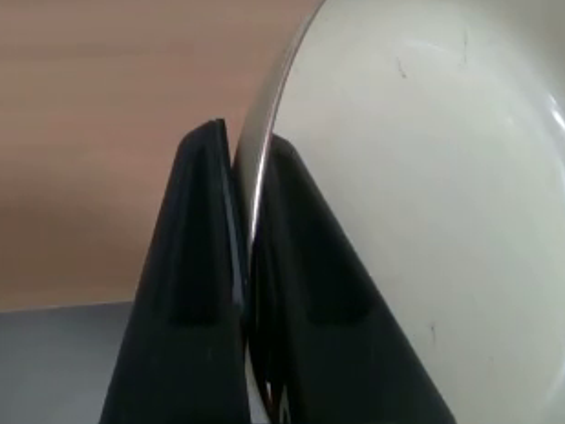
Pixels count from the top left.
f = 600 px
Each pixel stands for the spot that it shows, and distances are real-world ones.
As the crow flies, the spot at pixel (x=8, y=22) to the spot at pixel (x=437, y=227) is 46.1 cm.
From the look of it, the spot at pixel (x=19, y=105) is 43.3 cm from the camera.
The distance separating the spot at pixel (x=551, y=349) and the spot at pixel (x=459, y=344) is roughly 3.4 cm.
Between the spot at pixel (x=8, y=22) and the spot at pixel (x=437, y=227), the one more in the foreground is the spot at pixel (x=437, y=227).
